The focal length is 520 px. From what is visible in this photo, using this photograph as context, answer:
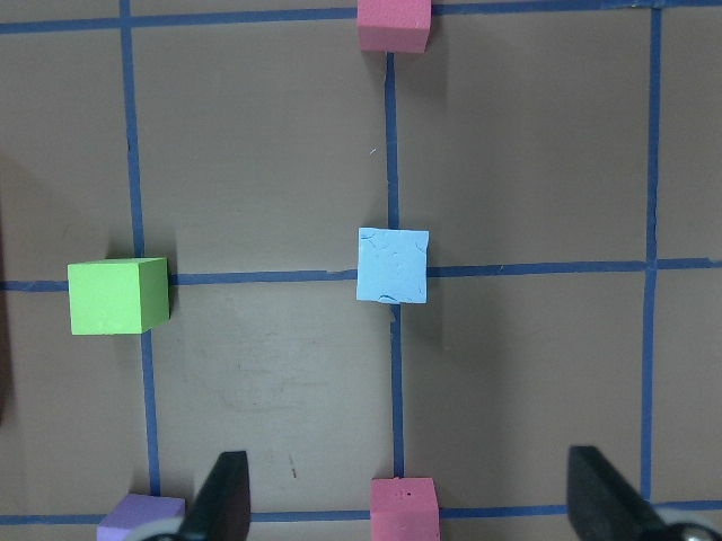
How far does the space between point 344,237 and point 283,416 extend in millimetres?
182

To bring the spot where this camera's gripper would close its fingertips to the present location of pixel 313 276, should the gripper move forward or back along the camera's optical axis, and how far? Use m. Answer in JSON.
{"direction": "forward", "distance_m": 0.331}

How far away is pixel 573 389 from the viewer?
497 mm

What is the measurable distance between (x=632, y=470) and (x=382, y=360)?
26.4 centimetres

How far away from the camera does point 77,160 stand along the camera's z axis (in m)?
0.484

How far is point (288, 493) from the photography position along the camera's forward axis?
509 mm

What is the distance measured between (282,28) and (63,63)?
0.203 m

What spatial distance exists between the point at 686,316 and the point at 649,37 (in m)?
0.257

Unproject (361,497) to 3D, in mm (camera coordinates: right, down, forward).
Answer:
(-2, 219, 508)

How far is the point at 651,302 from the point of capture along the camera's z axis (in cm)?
48.9

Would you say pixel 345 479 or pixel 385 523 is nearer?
pixel 385 523

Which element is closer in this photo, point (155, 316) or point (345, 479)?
point (155, 316)

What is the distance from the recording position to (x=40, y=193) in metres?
0.487

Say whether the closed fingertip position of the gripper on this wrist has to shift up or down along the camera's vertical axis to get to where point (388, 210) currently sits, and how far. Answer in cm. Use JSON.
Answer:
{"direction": "up", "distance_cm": 11.5}

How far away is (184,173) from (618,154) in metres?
0.399

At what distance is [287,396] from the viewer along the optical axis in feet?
1.643

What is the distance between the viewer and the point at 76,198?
0.487 meters

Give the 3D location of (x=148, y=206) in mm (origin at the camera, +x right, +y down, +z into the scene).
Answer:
(-201, -61, 487)

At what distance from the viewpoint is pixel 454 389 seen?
49.8 centimetres

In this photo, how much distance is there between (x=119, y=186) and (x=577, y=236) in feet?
1.400

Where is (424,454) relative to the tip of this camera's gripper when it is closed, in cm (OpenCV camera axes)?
(4.6, 11.8, 34.4)

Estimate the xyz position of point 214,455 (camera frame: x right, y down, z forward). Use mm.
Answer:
(-144, 178, 507)

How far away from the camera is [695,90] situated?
47.1 cm

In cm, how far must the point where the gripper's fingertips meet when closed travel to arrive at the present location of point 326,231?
34.4
